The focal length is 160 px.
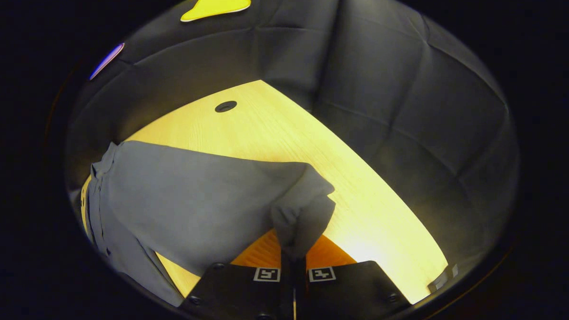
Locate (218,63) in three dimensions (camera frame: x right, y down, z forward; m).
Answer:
(-0.186, -0.302, 0.314)

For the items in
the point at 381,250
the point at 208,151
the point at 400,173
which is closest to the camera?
the point at 381,250

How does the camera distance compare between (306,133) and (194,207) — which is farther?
(306,133)

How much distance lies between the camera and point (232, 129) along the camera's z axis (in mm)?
250

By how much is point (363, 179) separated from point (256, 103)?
0.270 metres

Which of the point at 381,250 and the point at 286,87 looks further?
the point at 286,87

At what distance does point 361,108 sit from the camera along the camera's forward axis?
1.244ft

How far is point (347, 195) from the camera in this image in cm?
16.0

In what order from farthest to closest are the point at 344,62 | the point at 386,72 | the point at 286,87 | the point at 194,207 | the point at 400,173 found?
the point at 286,87, the point at 400,173, the point at 344,62, the point at 386,72, the point at 194,207

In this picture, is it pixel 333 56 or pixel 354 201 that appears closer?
pixel 354 201

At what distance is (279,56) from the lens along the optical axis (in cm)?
37.5

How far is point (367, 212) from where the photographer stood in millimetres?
142

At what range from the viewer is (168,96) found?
0.308 metres

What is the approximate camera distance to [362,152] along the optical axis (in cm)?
45.6

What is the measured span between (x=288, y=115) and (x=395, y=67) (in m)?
0.324

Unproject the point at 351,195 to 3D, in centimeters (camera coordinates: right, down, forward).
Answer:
(7.7, 4.6, 15.9)

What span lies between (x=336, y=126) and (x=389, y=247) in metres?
0.436

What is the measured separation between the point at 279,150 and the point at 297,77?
1.266 feet

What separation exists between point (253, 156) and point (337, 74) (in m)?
0.386

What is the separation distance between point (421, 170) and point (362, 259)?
0.386 metres

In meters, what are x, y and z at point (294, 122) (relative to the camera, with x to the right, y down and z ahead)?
(0.017, -0.071, 0.252)

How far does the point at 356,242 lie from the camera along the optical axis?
4.86 inches

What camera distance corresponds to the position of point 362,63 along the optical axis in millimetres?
293
